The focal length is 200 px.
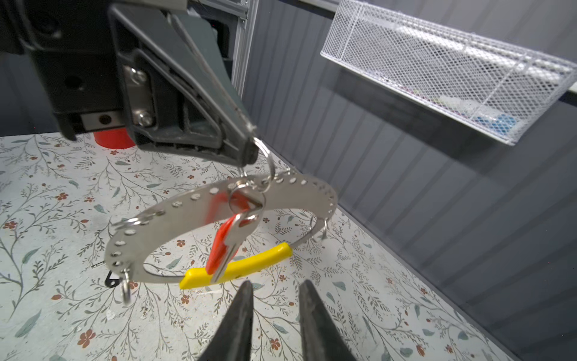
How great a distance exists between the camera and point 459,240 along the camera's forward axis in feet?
1.58

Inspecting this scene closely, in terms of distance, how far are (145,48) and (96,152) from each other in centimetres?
60.5

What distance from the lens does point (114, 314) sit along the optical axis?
0.978ft

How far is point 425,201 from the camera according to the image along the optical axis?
1.678 feet

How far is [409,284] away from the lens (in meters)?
0.50

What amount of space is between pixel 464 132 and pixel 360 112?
0.23 m

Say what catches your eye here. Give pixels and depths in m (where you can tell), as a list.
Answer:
- keyring [174,206]
- bright yellow segment [255,262]
- orange-red plastic key tag [220,245]
- floral-print counter [62,219]: 0.376 m

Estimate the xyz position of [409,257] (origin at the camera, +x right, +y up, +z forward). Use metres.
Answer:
(0.374, -0.216, 0.572)

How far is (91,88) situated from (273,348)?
38.3cm

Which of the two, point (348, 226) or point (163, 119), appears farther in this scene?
point (348, 226)

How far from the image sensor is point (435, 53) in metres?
0.38

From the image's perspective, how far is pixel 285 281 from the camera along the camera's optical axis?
1.359 feet

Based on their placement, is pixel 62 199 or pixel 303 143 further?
pixel 303 143

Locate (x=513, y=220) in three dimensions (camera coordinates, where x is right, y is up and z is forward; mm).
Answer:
(482, -85, 412)

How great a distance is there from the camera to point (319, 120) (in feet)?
2.19

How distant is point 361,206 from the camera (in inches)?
25.09

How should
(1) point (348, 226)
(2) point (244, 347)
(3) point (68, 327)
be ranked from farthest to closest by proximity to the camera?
(1) point (348, 226) > (3) point (68, 327) > (2) point (244, 347)

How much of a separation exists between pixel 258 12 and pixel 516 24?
69.5cm
